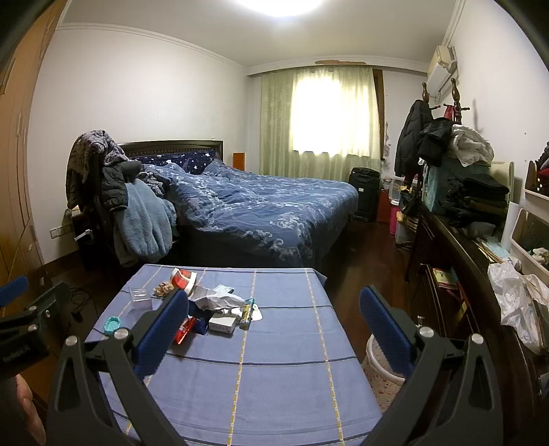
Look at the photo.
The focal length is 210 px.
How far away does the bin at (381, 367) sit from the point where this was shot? 36.5 centimeters
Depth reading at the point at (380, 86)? 244.6 centimeters
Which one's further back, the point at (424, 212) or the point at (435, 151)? the point at (424, 212)
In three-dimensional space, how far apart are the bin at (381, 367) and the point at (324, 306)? 21.8 centimeters
